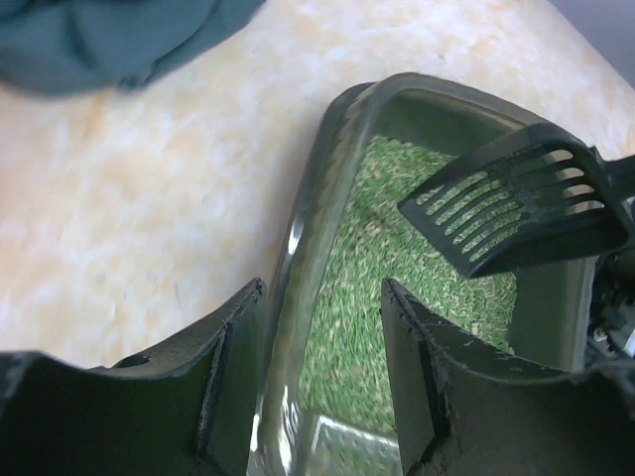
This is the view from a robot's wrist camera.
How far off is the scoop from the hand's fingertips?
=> Measured from the fingertips, the scoop is 163 mm away.
